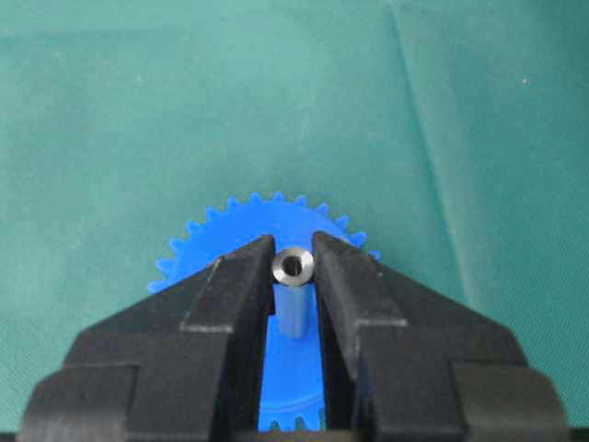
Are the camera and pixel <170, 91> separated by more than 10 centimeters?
Yep.
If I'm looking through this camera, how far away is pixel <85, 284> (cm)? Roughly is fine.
26 centimeters.
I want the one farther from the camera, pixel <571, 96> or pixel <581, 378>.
Pixel <571, 96>.
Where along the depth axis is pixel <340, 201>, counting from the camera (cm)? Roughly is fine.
28 centimeters.
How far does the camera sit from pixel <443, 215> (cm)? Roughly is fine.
28 centimeters.
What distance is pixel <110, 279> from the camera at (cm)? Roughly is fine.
27 centimeters.
